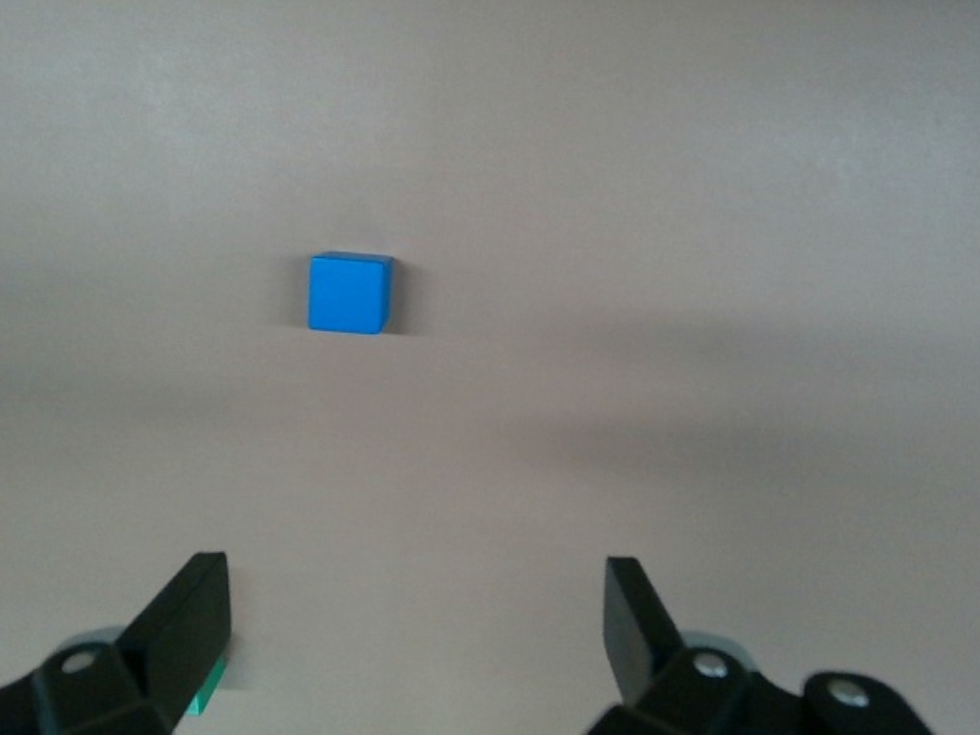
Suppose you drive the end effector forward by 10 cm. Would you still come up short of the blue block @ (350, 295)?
yes
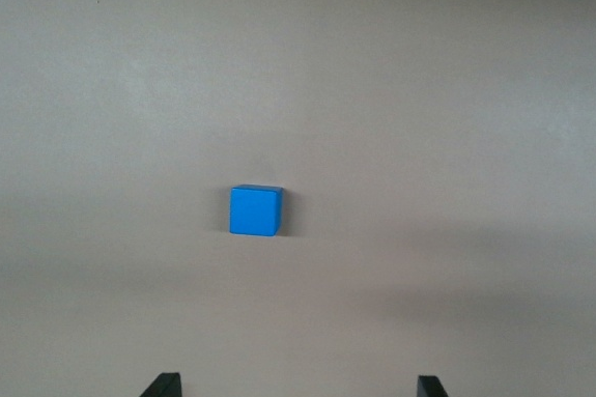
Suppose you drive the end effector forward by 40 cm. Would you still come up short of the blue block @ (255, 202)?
no
